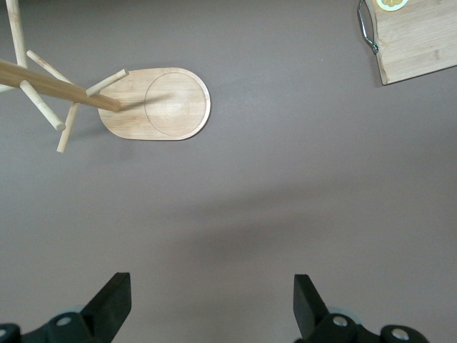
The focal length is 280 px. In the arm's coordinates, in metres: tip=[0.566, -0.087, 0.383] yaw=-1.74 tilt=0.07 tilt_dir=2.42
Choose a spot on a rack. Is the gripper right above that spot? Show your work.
Rack: at (107, 100)
Spot straight below the gripper: (232, 177)
Offset right in the image: about -0.214 m
Offset up in the image: about 0.147 m
Image right, in the arm's axes = (cos(yaw), sin(yaw)) = (cos(-1.74), sin(-1.74)) = (-0.168, -0.986)
Image up, in the arm's axes = (-sin(yaw), cos(yaw)) = (0.986, -0.168)
Move = offset right * image right + offset up * image up = -0.214 * (-0.168, -0.986) + 0.147 * (0.986, -0.168) = (0.181, 0.186) m
Target = tip + move = (0.566, -0.087) + (0.181, 0.186) = (0.747, 0.099) m
Length of the move = sqrt(0.181^2 + 0.186^2) = 0.260 m
Lined up (within 0.02 m)? 0.260 >= 0.02, so no
